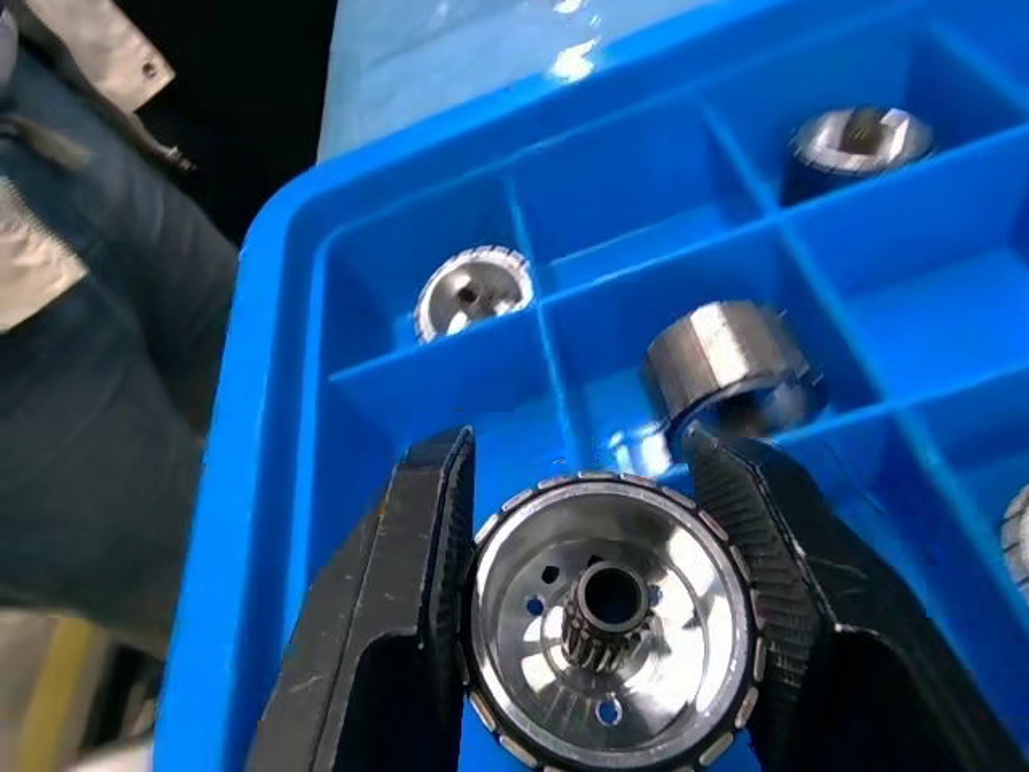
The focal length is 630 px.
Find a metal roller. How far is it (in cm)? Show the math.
Location: (727, 369)
Edge pixels: (656, 395), (799, 350)
Size in pixels = √((799 - 656)² + (395 - 350)²) = 150 px
Real size ≈ 3.0 cm
Depth = focal length · real size / size in pixels = 630 · 3.0 / 150 = 12.6 cm
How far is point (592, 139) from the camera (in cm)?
16.3
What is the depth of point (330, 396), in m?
0.147
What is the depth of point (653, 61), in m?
0.152
